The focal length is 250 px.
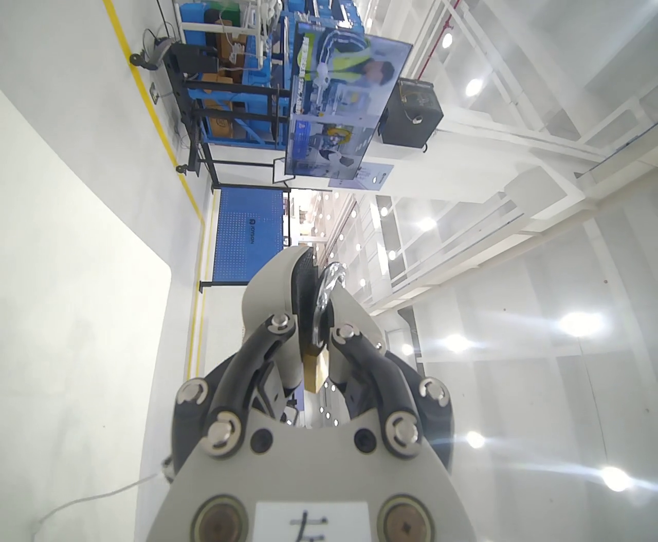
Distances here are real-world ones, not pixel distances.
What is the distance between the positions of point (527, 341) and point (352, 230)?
515.6 cm

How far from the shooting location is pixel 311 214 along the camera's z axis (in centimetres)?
751.6

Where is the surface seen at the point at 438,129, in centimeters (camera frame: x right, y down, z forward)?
(164.8, -196.8, 330.7)

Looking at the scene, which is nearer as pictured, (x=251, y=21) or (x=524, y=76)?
(x=251, y=21)

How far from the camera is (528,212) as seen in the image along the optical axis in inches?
146.34

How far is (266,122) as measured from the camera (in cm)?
266.6

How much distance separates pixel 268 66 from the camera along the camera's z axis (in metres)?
2.620

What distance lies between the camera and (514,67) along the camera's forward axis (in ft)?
11.590

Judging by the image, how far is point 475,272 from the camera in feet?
17.089

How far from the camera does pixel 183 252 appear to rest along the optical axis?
2460mm

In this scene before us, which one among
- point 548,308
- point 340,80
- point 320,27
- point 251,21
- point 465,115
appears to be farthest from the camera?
point 548,308

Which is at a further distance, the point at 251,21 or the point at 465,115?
the point at 465,115

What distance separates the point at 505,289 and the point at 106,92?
6.062 metres

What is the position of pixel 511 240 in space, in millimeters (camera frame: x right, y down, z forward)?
(3611, -569, 4478)

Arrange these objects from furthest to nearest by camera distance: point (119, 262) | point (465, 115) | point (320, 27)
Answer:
point (465, 115) → point (320, 27) → point (119, 262)

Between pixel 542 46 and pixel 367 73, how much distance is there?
3343 millimetres

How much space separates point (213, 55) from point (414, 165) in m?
2.713

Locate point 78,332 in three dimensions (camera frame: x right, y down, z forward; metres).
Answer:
(-0.313, 0.080, 0.300)

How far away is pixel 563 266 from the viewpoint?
390.7cm

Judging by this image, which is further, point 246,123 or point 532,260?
point 532,260

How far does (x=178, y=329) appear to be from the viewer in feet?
7.788

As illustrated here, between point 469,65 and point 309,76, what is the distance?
4.049 m

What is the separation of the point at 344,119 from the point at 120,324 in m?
2.332
